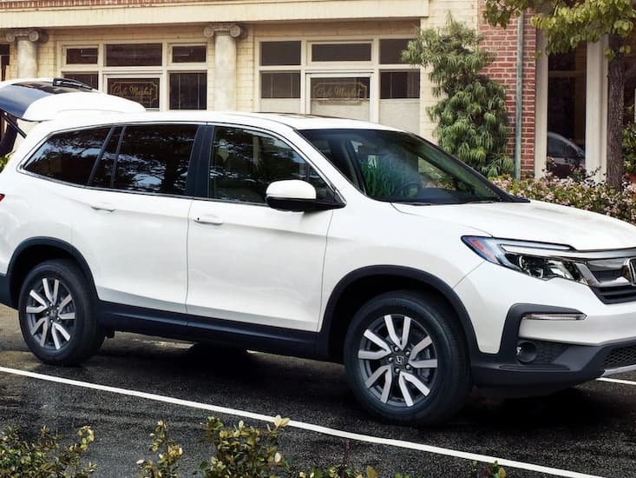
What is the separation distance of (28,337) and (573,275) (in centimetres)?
420

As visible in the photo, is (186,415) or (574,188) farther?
(574,188)

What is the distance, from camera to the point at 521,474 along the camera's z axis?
5.85 m

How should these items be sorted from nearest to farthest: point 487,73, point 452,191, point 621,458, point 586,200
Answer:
point 621,458 < point 452,191 < point 586,200 < point 487,73

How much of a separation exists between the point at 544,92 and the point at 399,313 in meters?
14.0

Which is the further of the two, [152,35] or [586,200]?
[152,35]

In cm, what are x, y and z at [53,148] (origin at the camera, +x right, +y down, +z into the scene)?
(-196, -67, 884)

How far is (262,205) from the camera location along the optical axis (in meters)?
7.49

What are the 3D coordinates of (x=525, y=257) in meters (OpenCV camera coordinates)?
(1.12, 0.10, 6.52)

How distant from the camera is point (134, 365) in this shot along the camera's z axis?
8.83 m

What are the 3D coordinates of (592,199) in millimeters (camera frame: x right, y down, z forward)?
(3213, -463, 14228)

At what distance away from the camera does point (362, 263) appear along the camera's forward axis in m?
6.96

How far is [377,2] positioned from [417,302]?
1398 centimetres

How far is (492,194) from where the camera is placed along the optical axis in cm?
792

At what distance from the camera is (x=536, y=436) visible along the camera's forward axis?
6.71 meters

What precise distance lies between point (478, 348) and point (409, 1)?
46.7ft

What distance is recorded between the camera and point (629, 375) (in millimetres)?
8602

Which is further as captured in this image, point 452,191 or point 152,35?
point 152,35

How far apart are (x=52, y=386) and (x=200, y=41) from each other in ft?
48.4

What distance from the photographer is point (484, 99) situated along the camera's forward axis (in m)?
19.5

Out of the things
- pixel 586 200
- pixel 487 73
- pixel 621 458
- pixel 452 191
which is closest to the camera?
pixel 621 458

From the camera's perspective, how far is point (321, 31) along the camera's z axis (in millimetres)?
21016

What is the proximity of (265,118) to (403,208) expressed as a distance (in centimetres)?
131
